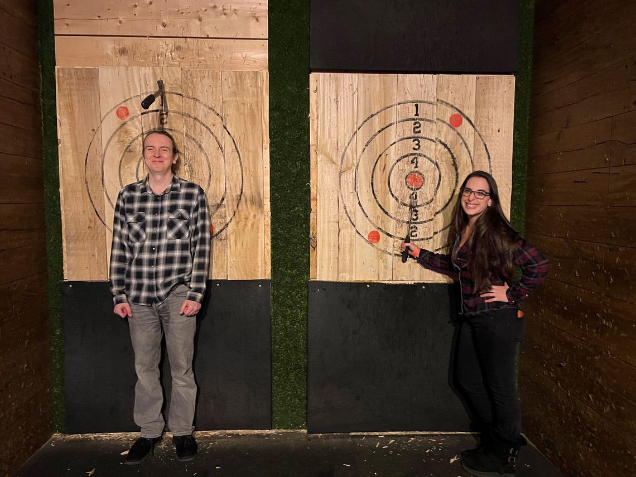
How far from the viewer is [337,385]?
2.38 m

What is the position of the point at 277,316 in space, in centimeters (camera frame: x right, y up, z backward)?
(-22, -43, -238)

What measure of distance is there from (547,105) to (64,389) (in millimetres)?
2916

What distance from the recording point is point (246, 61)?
2.28 metres

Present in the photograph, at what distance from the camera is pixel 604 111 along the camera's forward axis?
1.82m

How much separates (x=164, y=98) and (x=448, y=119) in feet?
4.90

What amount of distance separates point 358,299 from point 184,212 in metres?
1.01

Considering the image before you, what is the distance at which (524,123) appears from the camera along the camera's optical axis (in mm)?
2365

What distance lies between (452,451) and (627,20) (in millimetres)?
2061

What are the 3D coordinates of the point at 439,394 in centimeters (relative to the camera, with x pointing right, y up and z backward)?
(66, -85, -238)

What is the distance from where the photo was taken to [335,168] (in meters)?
2.32

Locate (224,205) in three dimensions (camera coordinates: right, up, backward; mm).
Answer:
(-498, 178, -2328)

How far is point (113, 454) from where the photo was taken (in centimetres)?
217

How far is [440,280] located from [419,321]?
0.25 metres

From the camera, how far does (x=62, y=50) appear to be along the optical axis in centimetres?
224

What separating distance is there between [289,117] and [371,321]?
1.17 meters

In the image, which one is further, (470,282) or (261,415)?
(261,415)

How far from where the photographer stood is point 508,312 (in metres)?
1.91

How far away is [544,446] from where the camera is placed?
218cm

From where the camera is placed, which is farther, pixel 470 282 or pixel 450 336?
pixel 450 336
